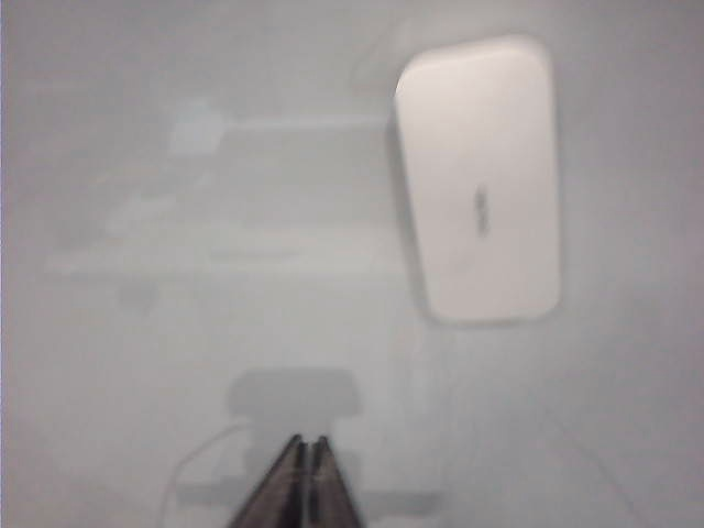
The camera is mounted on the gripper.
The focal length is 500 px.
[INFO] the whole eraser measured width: 2.7 inches
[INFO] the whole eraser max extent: 5.3 inches
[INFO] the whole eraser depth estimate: 9.0 inches
